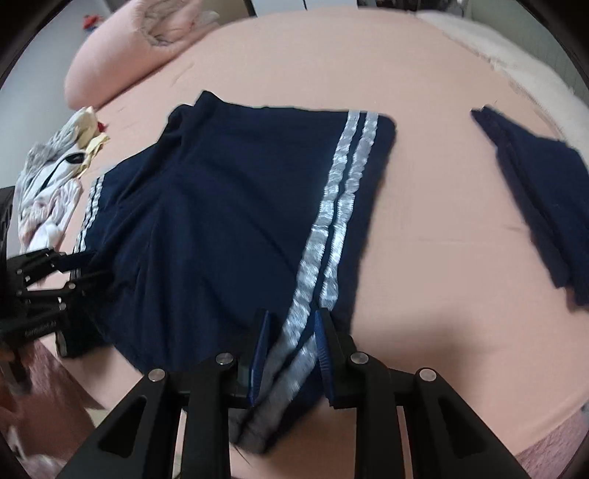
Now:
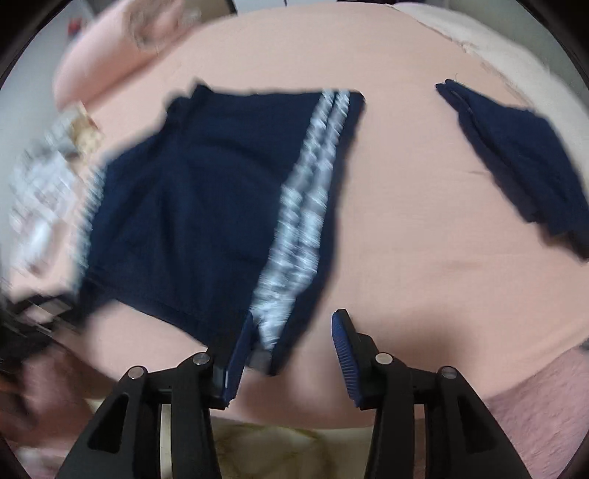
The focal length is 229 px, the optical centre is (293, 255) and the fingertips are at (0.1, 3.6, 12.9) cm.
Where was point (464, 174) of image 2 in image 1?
[501, 230]
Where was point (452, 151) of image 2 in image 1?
[490, 198]
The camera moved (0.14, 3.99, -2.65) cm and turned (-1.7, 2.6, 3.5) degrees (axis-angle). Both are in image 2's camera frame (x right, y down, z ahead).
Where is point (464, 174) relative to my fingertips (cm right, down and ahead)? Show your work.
In image 1: (501, 230)
Lens distortion: too large to triangulate
Estimated depth ≈ 16.2 cm
Right of the camera ≈ 16.2 cm
Down from the camera ≈ -7.7 cm
From the fingertips = (right, down, depth) - fingertips = (16.2, -7.7, 16.2) - (0.1, 3.6, 12.9) = (16.1, -11.3, 3.3) cm
Would closing now pinch that exact spot? no
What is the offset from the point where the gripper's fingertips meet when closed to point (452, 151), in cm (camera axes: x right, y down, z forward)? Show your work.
In image 1: (490, 198)
Lens distortion: too large to triangulate
Estimated depth ≈ 17.1 cm
Right of the camera ≈ 16.1 cm
Down from the camera ≈ -10.5 cm
From the fingertips = (right, down, depth) - fingertips = (16.1, -10.5, 17.1) - (0.1, 3.6, 12.9) = (16.0, -14.1, 4.2) cm
Would closing now pinch that exact spot? no
